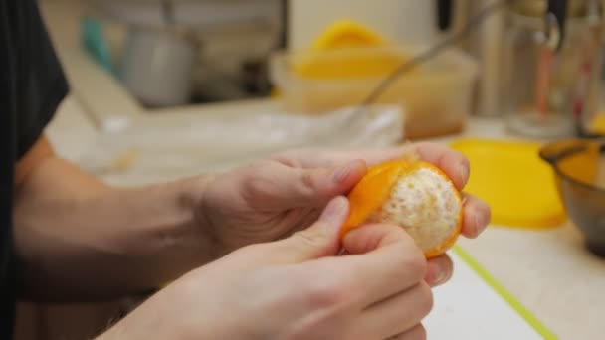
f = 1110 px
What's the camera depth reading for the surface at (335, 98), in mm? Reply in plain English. From the lens, the surface at (335, 98) is about 996 mm away.
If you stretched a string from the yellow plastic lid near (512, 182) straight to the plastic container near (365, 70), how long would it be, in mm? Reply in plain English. As the crow flies, the yellow plastic lid near (512, 182) to the plastic container near (365, 70) is 216 mm.
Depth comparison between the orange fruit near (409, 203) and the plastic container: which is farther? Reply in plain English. Measured from the camera, the farther of the orange fruit near (409, 203) and the plastic container is the plastic container.
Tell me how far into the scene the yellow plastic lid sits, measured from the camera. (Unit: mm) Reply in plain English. The camera's distance to the yellow plastic lid comes out to 894 mm.
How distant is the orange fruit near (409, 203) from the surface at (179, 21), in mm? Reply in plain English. As the crow flies, the surface at (179, 21) to the orange fruit near (409, 203) is 558 mm.
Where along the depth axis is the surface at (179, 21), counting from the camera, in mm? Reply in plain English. Looking through the camera, the surface at (179, 21) is about 1150 mm away.
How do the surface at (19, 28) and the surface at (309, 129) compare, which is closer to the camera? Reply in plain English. The nearer to the camera, of the surface at (19, 28) and the surface at (309, 129), is the surface at (19, 28).
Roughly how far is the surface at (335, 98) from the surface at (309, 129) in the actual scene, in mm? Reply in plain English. From the surface at (335, 98) to the surface at (309, 129) it is 38 mm.
